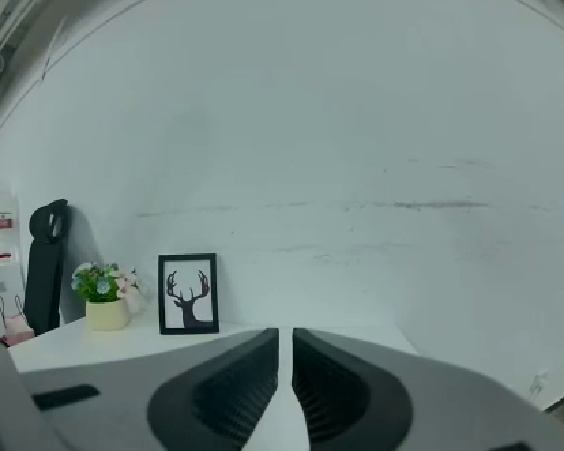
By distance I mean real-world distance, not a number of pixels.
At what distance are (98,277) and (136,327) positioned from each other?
17.0cm

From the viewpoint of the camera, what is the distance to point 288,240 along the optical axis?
1.640ft

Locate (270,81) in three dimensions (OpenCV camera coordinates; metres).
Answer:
(-0.032, -0.399, 0.500)

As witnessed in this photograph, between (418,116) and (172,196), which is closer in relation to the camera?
(418,116)

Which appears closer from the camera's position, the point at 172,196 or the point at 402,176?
the point at 402,176

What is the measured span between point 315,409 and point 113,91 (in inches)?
41.54

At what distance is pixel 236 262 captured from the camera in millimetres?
521

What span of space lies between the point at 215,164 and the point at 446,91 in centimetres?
67.8

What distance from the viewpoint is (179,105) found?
1.783 ft

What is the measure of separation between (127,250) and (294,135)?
62.7 cm

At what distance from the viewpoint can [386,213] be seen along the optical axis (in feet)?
1.516

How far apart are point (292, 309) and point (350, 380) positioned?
18.51 inches

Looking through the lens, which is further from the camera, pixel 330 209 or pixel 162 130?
pixel 162 130

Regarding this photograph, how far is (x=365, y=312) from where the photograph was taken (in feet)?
1.550

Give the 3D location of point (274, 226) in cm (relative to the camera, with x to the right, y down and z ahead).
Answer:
(-1.8, 0.4, 50.4)

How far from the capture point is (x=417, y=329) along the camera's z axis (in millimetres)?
450

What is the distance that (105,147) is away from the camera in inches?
23.48

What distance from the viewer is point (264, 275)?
511 mm

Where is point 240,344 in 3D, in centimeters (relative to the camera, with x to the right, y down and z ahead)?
(-1.9, 5.4, 8.6)

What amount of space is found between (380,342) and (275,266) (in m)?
0.304

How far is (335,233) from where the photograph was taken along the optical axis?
0.482 metres
